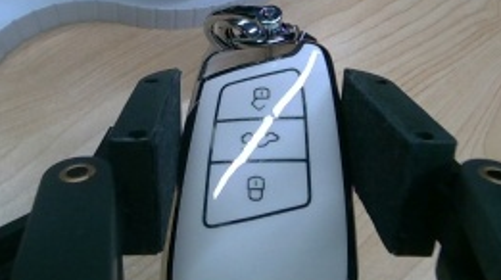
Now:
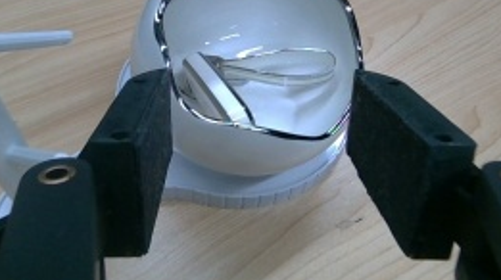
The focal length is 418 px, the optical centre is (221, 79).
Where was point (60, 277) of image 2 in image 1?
on the gripper
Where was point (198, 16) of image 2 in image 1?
out of view
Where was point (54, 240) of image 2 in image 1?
on the gripper
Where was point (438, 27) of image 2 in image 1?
out of view
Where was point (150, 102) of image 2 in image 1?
on the gripper
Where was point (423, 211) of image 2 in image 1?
on the gripper
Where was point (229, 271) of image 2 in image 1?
hidden
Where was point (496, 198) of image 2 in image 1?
on the gripper
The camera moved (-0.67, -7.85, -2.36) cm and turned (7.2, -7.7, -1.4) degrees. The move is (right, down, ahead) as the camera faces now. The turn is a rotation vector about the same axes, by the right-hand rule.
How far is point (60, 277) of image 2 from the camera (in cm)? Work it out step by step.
In image 1: it moves with the camera, so can't triangulate
Depth by eye ≈ 4.7 cm
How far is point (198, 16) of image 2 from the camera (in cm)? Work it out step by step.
In image 1: out of view, so can't triangulate
Depth by eye ≈ 26.1 cm
